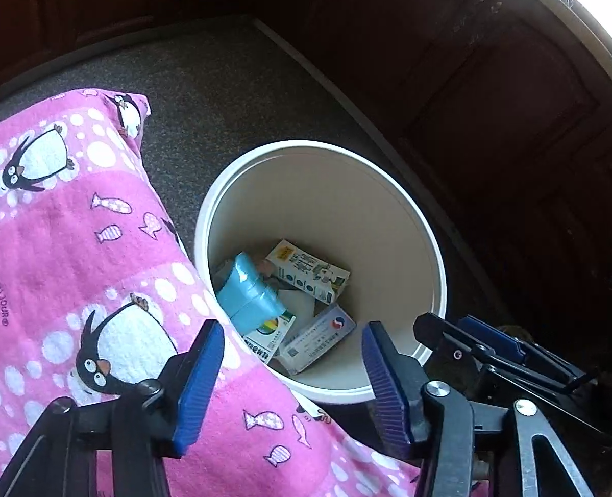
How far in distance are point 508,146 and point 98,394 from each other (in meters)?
0.938

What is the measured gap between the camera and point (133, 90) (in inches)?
32.85

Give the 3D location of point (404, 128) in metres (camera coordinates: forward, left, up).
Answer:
(0.938, -0.322, 0.388)

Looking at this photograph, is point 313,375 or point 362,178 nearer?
point 362,178

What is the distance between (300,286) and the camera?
1.528 ft

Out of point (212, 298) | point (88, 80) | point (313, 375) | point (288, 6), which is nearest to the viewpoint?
point (212, 298)

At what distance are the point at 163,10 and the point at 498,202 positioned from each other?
132.6 cm

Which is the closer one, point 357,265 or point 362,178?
point 362,178

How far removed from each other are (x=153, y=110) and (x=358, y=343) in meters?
0.878

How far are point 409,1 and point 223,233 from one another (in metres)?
0.846

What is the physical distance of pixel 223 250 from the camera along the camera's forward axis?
422mm

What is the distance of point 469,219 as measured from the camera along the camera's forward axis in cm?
91.2

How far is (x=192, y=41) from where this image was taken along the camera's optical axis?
3.334ft

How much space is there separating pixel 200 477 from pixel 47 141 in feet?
0.712

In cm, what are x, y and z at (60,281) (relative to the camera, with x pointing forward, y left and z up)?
(12.4, 12.4, -1.6)

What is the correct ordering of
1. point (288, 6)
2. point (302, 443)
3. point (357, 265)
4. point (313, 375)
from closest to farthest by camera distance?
point (302, 443)
point (313, 375)
point (357, 265)
point (288, 6)

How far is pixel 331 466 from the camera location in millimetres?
144

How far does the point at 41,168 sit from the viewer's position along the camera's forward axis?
13.9cm

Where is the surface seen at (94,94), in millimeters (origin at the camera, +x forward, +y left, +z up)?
(186, 166, 124)

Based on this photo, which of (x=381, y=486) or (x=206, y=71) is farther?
(x=206, y=71)

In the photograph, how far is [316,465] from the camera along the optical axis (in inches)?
5.28

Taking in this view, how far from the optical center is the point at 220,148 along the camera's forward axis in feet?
2.810

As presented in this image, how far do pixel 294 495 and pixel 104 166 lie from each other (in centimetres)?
21.1
